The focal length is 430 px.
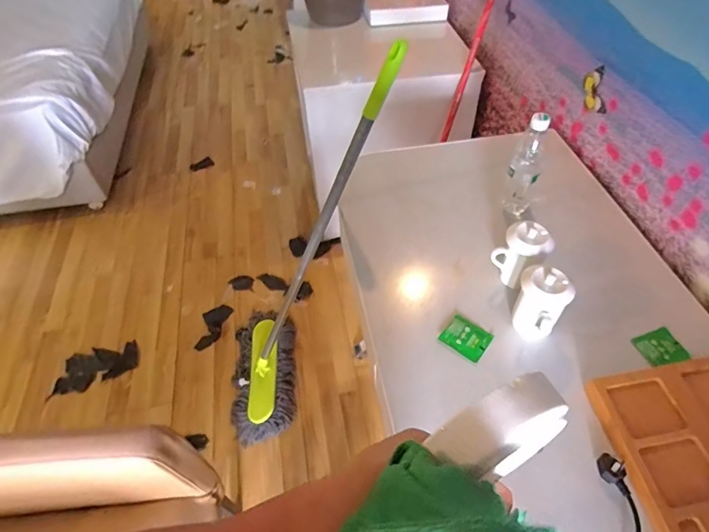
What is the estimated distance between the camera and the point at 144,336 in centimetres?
129.6

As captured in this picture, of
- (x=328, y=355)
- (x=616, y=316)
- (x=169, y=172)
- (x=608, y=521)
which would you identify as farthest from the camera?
(x=169, y=172)

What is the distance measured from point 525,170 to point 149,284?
1152 millimetres

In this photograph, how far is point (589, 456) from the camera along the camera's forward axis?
0.537 meters

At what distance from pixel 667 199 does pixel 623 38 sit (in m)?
0.295

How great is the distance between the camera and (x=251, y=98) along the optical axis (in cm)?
180.8

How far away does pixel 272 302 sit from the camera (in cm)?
138.3

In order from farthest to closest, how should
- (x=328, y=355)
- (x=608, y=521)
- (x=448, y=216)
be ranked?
(x=328, y=355) → (x=448, y=216) → (x=608, y=521)

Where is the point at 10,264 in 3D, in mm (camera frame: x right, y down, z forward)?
(-1023, -6, 1385)

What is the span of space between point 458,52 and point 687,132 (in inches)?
31.64

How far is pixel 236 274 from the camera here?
1422mm

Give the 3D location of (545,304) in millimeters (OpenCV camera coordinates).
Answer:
(273, 56, 597)

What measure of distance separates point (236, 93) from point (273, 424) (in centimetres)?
132.7

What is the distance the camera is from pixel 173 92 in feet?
5.821

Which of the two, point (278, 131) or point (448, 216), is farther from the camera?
point (278, 131)

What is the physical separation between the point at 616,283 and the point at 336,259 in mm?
897

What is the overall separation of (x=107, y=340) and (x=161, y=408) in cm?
25.2

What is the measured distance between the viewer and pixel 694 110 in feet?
2.047

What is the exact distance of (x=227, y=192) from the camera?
1584mm

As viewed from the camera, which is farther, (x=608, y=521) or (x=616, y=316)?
(x=616, y=316)

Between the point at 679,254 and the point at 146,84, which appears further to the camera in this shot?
the point at 146,84

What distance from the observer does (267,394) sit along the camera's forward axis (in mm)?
1184

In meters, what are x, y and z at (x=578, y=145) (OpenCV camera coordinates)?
(0.471, -0.253, 0.872)
